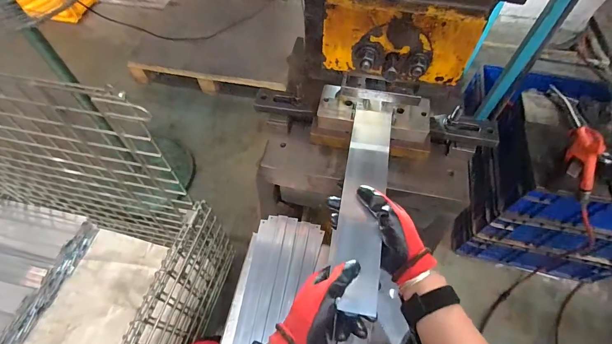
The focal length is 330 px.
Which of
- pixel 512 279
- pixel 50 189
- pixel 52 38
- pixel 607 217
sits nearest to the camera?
pixel 607 217

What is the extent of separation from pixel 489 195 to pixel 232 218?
3.070 ft

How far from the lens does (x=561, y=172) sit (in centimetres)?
70.2

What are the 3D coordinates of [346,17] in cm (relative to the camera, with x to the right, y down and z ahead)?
(4.4, -16.8, 35.5)

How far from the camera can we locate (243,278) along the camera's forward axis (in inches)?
24.37

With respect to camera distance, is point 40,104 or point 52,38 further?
point 52,38

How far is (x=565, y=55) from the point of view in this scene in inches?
62.58

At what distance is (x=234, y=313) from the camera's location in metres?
0.59

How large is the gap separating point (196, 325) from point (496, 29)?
1811 mm

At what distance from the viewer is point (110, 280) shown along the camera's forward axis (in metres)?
0.98

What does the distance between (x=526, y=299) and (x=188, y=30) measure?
2.02 meters

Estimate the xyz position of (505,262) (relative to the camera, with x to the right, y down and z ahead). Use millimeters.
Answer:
(701, 320, 1148)

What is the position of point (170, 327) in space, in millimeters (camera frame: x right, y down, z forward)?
(-306, 352, 739)

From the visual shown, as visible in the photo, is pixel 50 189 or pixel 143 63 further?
pixel 143 63

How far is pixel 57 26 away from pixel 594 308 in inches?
108.03

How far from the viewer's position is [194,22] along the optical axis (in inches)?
72.05

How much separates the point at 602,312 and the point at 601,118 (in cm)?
69.5

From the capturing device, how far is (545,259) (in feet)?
3.45

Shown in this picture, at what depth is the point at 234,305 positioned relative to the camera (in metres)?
0.59

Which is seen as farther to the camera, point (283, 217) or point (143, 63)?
point (143, 63)

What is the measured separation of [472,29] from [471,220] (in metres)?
0.90

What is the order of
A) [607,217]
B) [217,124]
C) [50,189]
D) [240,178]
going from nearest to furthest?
1. [607,217]
2. [50,189]
3. [240,178]
4. [217,124]

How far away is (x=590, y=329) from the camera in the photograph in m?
1.04
